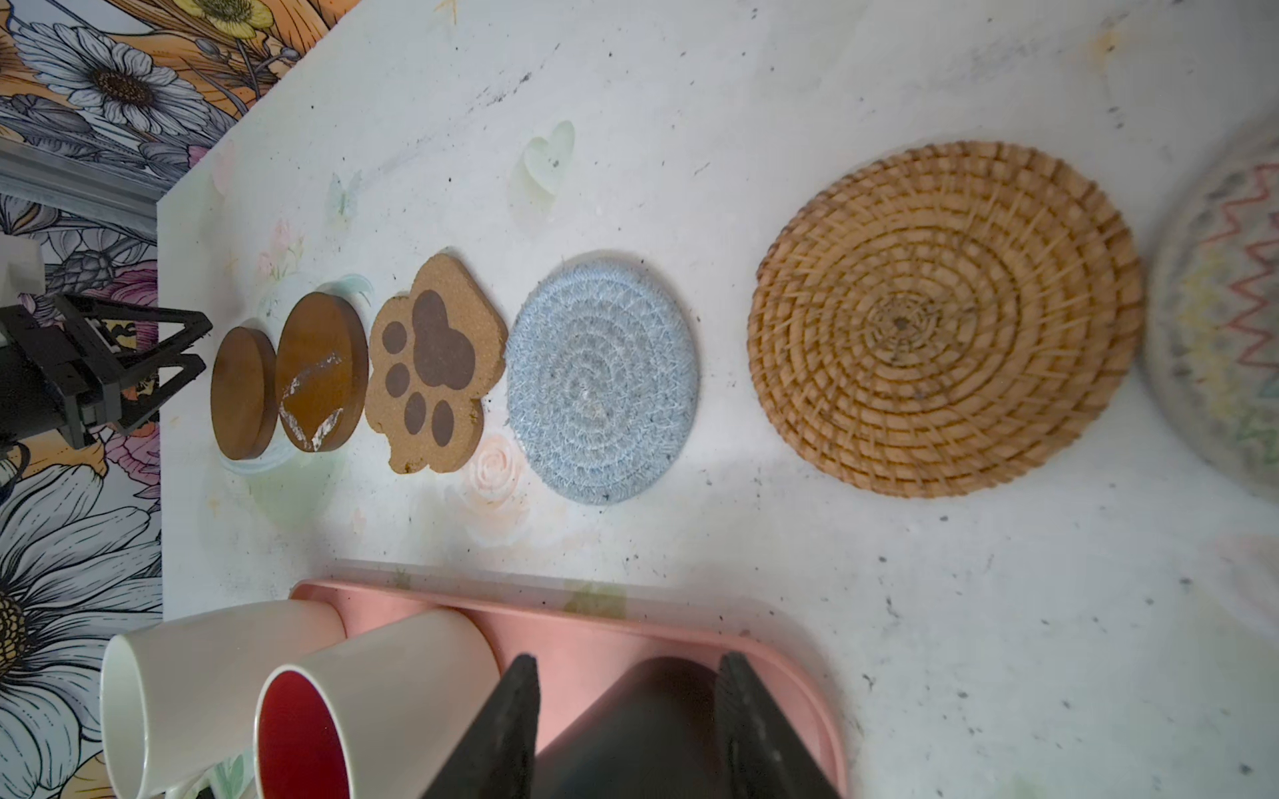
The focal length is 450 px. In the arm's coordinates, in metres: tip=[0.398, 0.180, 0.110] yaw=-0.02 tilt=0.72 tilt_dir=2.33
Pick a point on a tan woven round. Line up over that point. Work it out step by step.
Tan woven round: at (948, 306)
Spot straight below the gripper: (751, 563)
Gap right in the image ≈ 0.064 m
Gap up in the image ≈ 0.086 m
Image right, in the arm's axes = (cos(yaw), sin(yaw)) = (cos(-0.02), sin(-0.02)) = (1.000, -0.020)
Image up, in the arm's axes = (-sin(yaw), cos(yaw)) = (0.020, 1.000)
Move = gap right × image right + gap up × image up = 0.064 × (1.000, -0.020) + 0.086 × (0.020, 1.000) = (0.066, 0.085) m
Goal = tip + move = (0.398, 0.180) + (0.066, 0.085) = (0.464, 0.265) m
Distance to move = √(0.066² + 0.085²) = 0.108 m
Lined up already (within 0.02 m)? 0.108 ≥ 0.02, so no
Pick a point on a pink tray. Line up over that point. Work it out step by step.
Pink tray: at (583, 650)
Spot straight below the gripper: (751, 563)
Gap right in the image ≈ -0.078 m
Gap up in the image ≈ -0.048 m
Image right, in the arm's axes = (cos(yaw), sin(yaw)) = (cos(-0.02), sin(-0.02)) = (1.000, -0.020)
Image up, in the arm's axes = (-sin(yaw), cos(yaw)) = (0.020, 1.000)
Move = gap right × image right + gap up × image up = -0.078 × (1.000, -0.020) + (-0.048) × (0.020, 1.000) = (-0.079, -0.046) m
Goal = tip + move = (0.398, 0.180) + (-0.079, -0.046) = (0.319, 0.134) m
Distance to move = √((-0.079)² + (-0.046)²) = 0.091 m
Lined up already (within 0.02 m)? 0.091 ≥ 0.02, so no
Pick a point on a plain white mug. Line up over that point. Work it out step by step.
Plain white mug: at (184, 672)
Spot straight below the gripper: (751, 563)
Gap right in the image ≈ -0.275 m
Gap up in the image ≈ -0.070 m
Image right, in the arm's axes = (cos(yaw), sin(yaw)) = (cos(-0.02), sin(-0.02)) = (1.000, -0.020)
Image up, in the arm's axes = (-sin(yaw), cos(yaw)) = (0.020, 1.000)
Move = gap right × image right + gap up × image up = -0.275 × (1.000, -0.020) + (-0.070) × (0.020, 1.000) = (-0.276, -0.065) m
Goal = tip + move = (0.398, 0.180) + (-0.276, -0.065) = (0.122, 0.115) m
Distance to move = √((-0.276)² + (-0.065)²) = 0.284 m
Lined up already (within 0.02 m)? 0.284 ≥ 0.02, so no
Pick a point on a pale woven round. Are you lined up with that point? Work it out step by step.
Pale woven round: at (601, 359)
Spot straight below the gripper: (751, 563)
Gap right in the image ≈ -0.066 m
Gap up in the image ≈ 0.080 m
Image right, in the arm's axes = (cos(yaw), sin(yaw)) = (cos(-0.02), sin(-0.02)) = (1.000, -0.020)
Image up, in the arm's axes = (-sin(yaw), cos(yaw)) = (0.020, 1.000)
Move = gap right × image right + gap up × image up = -0.066 × (1.000, -0.020) + 0.080 × (0.020, 1.000) = (-0.064, 0.081) m
Goal = tip + move = (0.398, 0.180) + (-0.064, 0.081) = (0.334, 0.261) m
Distance to move = √((-0.064)² + 0.081²) = 0.103 m
Lined up (within 0.02 m)? 0.103 ≥ 0.02, so no
